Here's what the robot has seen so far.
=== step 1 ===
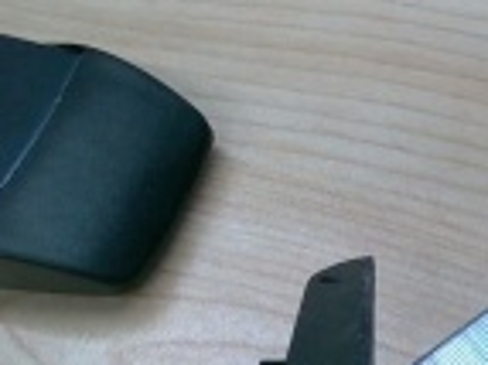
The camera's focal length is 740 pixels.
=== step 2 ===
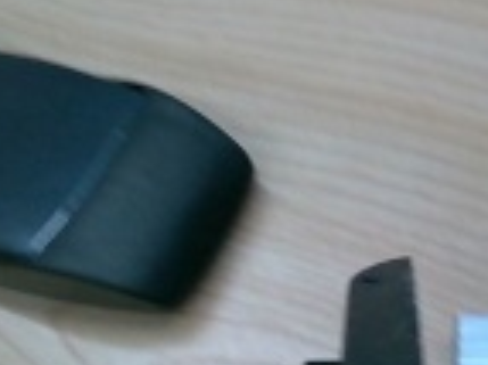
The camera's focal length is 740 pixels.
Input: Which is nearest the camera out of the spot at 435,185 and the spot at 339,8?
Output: the spot at 435,185
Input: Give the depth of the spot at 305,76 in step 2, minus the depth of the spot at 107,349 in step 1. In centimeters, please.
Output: 4.7 centimetres
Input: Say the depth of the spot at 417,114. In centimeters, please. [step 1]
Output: about 14.5 centimetres
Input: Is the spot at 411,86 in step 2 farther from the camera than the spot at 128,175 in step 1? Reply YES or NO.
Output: YES
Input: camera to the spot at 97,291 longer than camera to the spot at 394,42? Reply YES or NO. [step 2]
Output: NO
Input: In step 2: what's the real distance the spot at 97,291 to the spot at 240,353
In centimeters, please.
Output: about 3.0 centimetres
